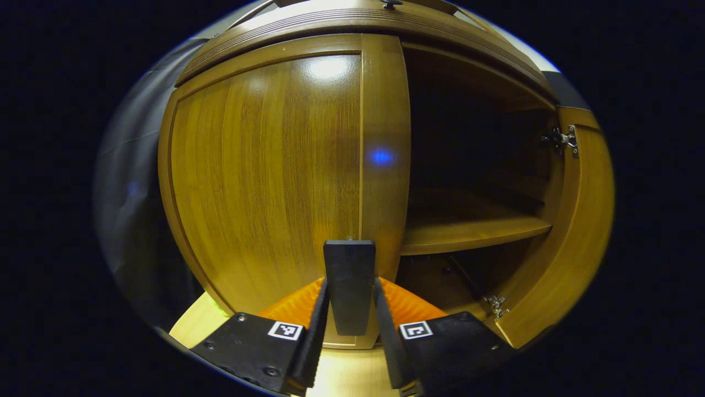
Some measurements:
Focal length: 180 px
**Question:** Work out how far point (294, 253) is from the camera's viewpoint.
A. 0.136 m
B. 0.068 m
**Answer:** A

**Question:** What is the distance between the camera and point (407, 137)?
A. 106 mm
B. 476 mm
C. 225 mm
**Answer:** A

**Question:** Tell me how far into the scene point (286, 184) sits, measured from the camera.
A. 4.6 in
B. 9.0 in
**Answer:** A

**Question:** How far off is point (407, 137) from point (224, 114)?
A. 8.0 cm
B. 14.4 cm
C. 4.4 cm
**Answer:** B

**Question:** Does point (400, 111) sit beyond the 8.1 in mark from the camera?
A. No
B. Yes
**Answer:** A

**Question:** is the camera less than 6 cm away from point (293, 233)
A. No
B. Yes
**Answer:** A

